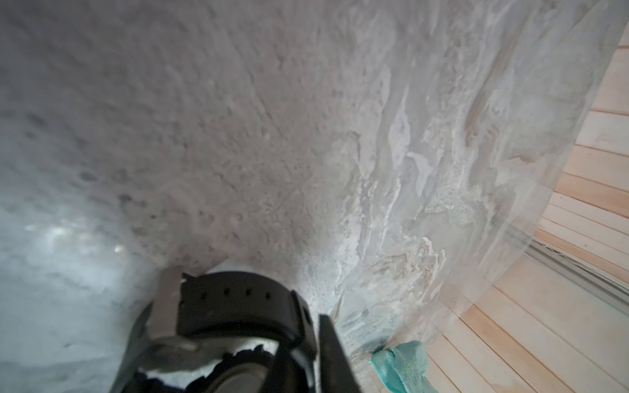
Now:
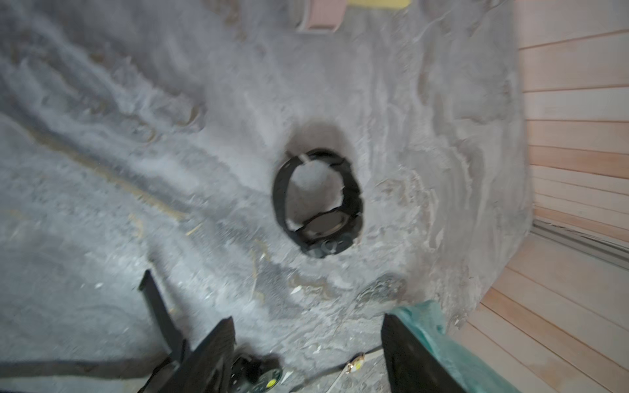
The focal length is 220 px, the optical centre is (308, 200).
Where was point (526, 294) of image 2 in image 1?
[504, 314]
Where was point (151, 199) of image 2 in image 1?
out of view
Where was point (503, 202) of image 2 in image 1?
[512, 238]
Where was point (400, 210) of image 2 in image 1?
[395, 283]
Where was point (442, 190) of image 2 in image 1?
[455, 247]
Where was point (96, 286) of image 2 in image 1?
out of view
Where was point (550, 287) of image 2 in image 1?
[530, 311]
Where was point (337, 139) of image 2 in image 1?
[296, 229]
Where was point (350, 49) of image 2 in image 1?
[339, 33]
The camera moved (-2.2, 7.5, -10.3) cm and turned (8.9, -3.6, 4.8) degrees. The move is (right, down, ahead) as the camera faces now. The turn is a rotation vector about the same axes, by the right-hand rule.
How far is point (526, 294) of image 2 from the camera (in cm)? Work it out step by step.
Same point in image 1: (504, 314)
Lens distortion: small, but non-square pixels can throw off triangulation
Depth ≈ 58.5 cm
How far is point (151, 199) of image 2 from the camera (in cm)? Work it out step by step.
Same point in image 1: out of view, so can't triangulate
Depth ≈ 14.0 cm
